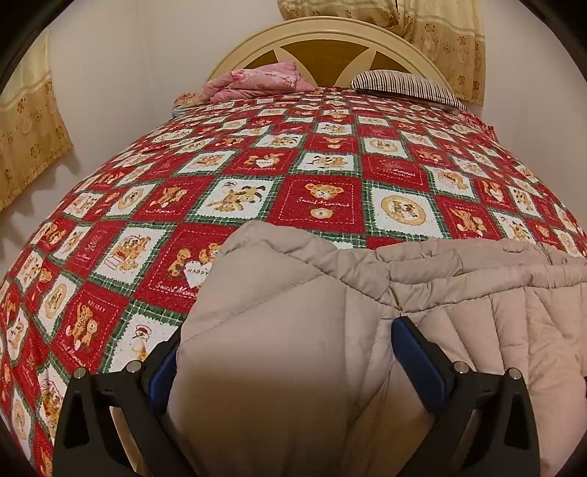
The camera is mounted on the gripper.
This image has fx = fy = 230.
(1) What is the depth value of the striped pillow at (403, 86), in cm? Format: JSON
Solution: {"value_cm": 82.1}
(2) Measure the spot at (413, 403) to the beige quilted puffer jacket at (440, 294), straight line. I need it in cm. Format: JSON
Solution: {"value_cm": 6.5}
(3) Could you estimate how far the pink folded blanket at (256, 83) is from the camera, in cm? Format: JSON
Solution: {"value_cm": 86.2}
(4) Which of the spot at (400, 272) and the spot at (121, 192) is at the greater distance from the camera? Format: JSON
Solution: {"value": "spot at (121, 192)"}
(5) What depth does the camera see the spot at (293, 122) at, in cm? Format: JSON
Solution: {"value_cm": 46.6}
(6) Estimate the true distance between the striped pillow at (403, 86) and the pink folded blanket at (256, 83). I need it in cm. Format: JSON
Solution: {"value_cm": 73.5}
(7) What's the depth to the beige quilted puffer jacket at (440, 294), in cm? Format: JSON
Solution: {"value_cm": 10.7}
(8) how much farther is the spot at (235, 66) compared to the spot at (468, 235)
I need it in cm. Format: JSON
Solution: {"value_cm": 93.7}
